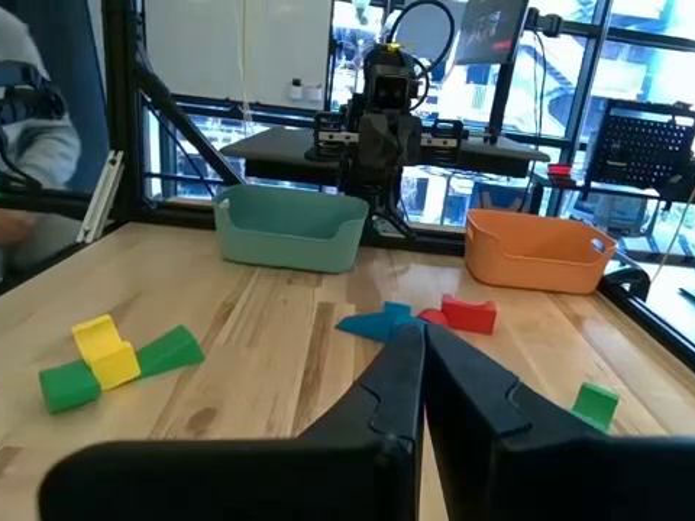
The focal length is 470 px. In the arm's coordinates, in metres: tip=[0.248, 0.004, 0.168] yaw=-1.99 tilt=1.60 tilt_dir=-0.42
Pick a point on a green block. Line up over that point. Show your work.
Green block: at (70, 384)
Where the gripper would land: below the picture
Error right in the picture ≈ -0.209 m
Error up in the picture ≈ 0.184 m
Picture right, in the arm's axes = (cos(yaw), sin(yaw)) = (cos(-1.99), sin(-1.99)) = (-0.407, -0.913)
Picture up, in the arm's axes = (-sin(yaw), cos(yaw)) = (0.913, -0.407)
Move = error right × picture right + error up × picture up = -0.209 × (-0.407, -0.913) + 0.184 × (0.913, -0.407) = (0.253, 0.116) m
New position = tip + move = (0.248, 0.004) + (0.253, 0.116) = (0.501, 0.120) m
Length of the move = √(0.253² + 0.116²) = 0.278 m
Already lined up (within 0.02 m)? 0.278 ≥ 0.02, so no
